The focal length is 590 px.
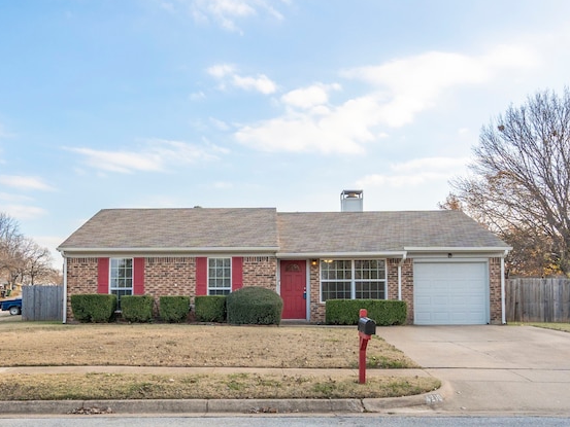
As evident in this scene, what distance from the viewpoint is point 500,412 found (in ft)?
25.0

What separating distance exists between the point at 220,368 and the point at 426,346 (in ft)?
18.3

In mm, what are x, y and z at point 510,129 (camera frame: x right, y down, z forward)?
(12780, -4783, 33128)

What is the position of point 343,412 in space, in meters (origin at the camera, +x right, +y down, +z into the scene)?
(0.77, 2.60, 7.67)

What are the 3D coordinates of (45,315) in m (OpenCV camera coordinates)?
(-9.06, 3.87, 22.30)

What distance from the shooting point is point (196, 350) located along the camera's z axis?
39.1ft

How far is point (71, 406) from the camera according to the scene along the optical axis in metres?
7.63

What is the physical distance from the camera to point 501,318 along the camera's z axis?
19.6 meters

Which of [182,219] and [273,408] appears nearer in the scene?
[273,408]

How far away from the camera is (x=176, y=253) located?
20.0 meters

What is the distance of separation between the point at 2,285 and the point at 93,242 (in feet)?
147

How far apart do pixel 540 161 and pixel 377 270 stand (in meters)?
16.8

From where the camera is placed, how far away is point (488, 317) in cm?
1971

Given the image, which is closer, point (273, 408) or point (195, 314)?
point (273, 408)

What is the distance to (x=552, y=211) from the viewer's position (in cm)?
3181

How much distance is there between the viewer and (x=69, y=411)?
24.9 feet

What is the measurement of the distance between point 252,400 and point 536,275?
2776 centimetres

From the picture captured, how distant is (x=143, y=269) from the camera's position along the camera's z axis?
20051 mm

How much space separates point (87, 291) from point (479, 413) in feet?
51.2

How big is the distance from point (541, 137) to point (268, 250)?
1979 centimetres

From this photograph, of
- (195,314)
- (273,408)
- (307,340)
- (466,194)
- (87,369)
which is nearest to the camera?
(273,408)

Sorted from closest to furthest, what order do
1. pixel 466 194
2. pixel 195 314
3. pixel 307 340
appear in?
pixel 307 340 < pixel 195 314 < pixel 466 194

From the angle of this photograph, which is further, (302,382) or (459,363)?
(459,363)
